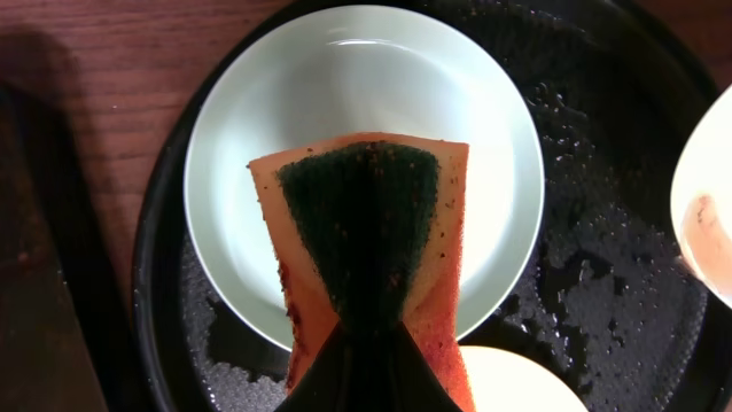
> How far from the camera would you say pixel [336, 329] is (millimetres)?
83 mm
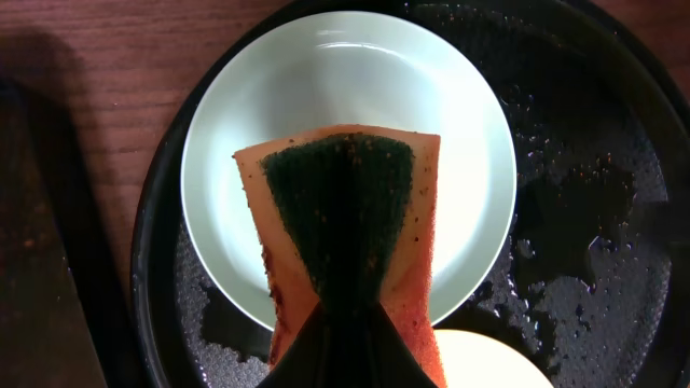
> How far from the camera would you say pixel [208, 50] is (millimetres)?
200 mm
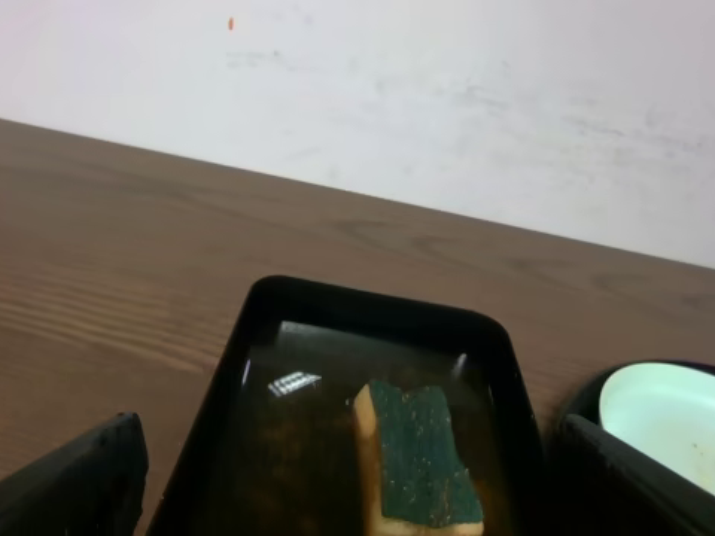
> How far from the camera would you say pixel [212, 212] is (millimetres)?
502 mm
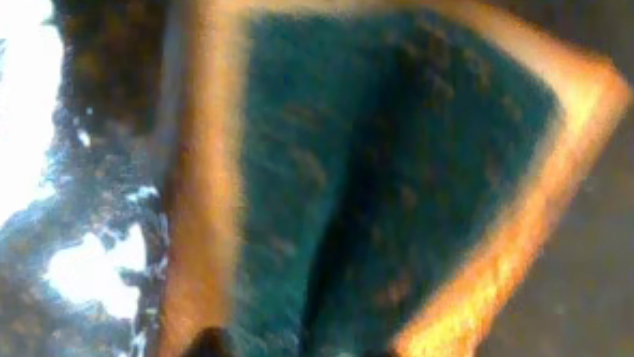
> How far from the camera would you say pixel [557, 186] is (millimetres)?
109 mm
